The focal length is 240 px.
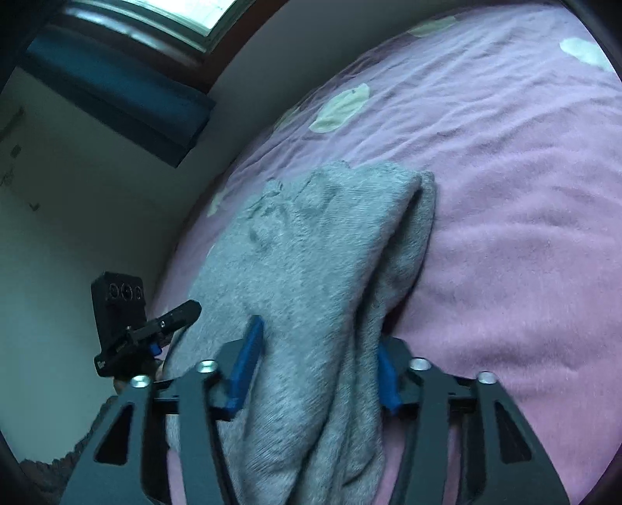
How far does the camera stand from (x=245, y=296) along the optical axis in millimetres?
163

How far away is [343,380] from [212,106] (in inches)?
30.08

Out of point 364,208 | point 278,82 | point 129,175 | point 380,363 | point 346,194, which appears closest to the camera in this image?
point 380,363

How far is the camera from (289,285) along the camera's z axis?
13.8 centimetres

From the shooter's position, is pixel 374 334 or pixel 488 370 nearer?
pixel 488 370

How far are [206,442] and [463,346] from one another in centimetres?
9.5

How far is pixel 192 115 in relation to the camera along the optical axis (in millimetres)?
542

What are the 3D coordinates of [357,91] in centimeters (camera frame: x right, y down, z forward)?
(6.4, -24.5, 28.3)

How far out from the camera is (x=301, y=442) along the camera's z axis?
3.03 inches

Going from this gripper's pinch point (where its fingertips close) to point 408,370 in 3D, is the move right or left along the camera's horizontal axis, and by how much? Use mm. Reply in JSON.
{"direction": "right", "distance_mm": 34}

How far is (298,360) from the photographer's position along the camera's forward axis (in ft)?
0.333

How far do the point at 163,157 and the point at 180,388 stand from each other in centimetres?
82.2

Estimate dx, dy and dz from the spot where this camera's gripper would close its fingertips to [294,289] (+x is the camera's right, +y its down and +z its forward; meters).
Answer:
(-0.012, -0.018, 0.004)

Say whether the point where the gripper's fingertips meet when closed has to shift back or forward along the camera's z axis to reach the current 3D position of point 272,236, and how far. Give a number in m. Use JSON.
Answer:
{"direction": "forward", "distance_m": 0.062}

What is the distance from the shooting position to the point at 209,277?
22.7 centimetres

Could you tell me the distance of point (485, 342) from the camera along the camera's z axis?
0.070 metres

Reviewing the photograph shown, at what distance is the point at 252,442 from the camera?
0.085 meters

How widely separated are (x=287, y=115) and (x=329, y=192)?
43.1 cm

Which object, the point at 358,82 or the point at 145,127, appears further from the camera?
the point at 145,127

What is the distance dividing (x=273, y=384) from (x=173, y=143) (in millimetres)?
756

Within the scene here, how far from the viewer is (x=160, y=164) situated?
2.609 feet

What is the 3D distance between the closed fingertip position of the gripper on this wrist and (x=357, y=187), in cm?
8.9

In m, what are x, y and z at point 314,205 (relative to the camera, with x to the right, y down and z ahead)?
(0.001, -0.038, 0.172)

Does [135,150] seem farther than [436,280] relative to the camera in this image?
Yes

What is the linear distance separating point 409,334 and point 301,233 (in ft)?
0.325

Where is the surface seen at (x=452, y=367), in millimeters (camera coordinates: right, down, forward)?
(55, 44, 76)

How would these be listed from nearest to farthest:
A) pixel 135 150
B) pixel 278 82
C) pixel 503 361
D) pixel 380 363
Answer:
pixel 503 361
pixel 380 363
pixel 278 82
pixel 135 150
